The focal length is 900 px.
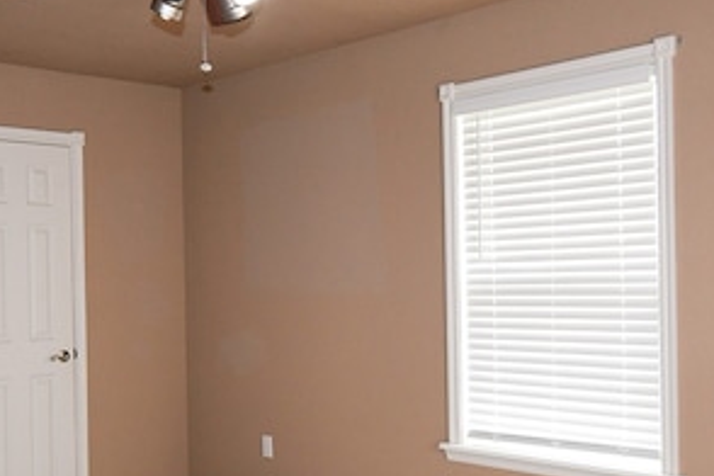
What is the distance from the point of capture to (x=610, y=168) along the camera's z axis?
379 centimetres

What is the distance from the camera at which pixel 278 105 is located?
5.19 m

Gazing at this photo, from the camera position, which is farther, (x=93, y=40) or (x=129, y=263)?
(x=129, y=263)

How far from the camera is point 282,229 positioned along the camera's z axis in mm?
5161

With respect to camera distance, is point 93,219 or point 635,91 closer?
point 635,91

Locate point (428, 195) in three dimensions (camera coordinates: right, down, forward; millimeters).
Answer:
(341, -203, 4431)

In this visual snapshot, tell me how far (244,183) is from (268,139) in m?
0.33

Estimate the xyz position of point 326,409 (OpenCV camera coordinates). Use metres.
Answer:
(-0.17, 0.94, 4.91)

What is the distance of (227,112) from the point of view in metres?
5.52

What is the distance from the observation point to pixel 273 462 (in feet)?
17.0

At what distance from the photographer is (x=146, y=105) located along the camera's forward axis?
5645mm

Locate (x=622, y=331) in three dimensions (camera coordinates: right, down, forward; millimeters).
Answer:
(1080, 386, 3756)

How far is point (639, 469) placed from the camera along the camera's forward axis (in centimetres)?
368

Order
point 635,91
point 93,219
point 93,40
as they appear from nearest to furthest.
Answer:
point 635,91
point 93,40
point 93,219

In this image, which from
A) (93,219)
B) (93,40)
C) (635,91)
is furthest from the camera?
(93,219)

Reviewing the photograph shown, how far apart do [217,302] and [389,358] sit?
1.43 m

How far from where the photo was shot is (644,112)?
146 inches

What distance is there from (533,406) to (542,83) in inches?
55.8

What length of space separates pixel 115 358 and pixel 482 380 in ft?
7.73

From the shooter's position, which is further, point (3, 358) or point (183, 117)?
point (183, 117)

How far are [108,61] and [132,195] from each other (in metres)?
0.90

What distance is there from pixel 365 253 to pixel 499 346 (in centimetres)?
92

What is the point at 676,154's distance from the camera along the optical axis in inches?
141
